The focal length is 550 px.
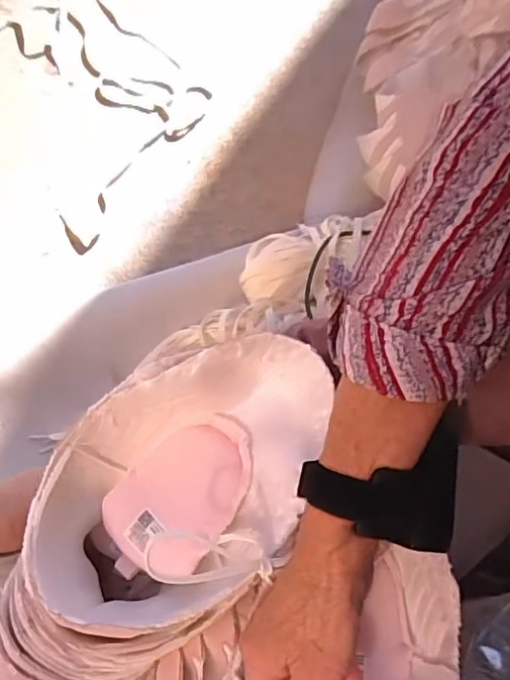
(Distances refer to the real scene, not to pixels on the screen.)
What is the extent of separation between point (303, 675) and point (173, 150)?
0.785 m

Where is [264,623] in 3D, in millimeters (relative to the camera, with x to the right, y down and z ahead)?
(5, 156, 279)

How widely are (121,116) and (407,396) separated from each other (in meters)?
0.790

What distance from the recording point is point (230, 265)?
0.719 metres

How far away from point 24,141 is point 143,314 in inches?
14.43

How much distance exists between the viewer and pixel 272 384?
368mm

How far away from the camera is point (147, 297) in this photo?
675 mm

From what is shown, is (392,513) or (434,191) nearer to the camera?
(434,191)

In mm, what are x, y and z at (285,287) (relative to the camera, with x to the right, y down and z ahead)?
(26, -45, 665)

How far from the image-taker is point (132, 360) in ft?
2.116

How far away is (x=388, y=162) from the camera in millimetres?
753

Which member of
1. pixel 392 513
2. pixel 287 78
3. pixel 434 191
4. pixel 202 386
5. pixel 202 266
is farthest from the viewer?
pixel 287 78

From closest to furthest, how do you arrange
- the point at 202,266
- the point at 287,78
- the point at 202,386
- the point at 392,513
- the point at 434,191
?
the point at 434,191, the point at 392,513, the point at 202,386, the point at 202,266, the point at 287,78

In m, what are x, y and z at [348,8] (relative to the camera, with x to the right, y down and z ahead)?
(0.127, -0.493, 1.051)

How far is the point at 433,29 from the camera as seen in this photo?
945mm

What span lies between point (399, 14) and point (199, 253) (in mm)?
464

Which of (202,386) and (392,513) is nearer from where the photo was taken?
(392,513)

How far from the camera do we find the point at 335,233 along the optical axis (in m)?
0.680

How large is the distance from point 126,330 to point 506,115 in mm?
474

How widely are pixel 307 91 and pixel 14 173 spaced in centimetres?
50.1

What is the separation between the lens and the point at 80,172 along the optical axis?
0.823 metres

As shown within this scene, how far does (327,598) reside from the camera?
0.853 feet
